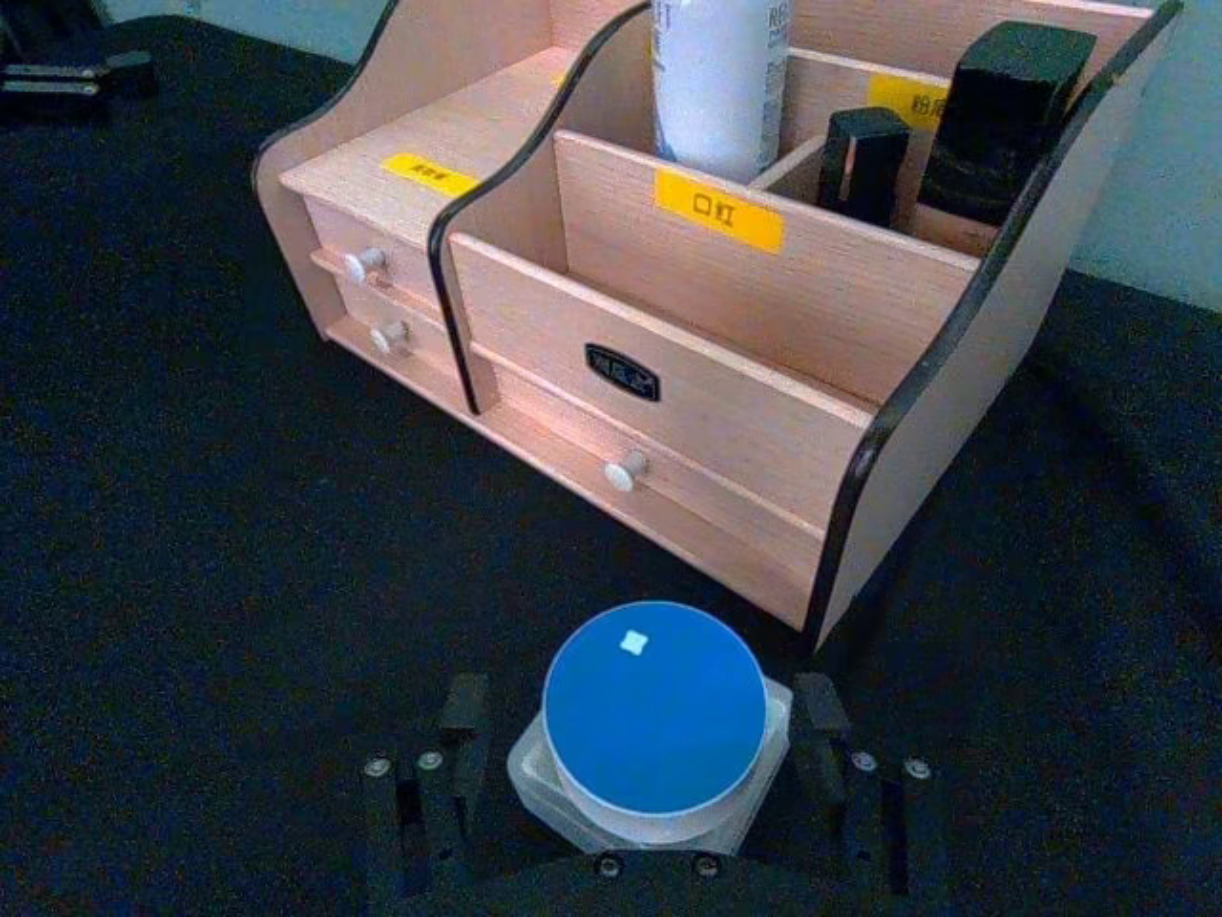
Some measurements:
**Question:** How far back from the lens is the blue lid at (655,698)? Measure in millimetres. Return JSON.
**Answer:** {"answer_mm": 170}

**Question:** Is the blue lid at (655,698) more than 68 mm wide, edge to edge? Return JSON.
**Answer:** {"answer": false}

